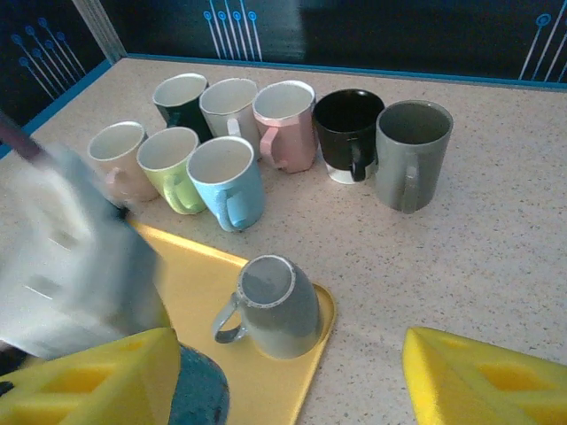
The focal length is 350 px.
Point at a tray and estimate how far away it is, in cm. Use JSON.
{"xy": [268, 387], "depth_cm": 34.1}
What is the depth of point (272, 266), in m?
0.309
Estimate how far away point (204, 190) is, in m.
0.402
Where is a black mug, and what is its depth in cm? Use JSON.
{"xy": [345, 115], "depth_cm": 46.5}
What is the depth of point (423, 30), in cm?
59.3
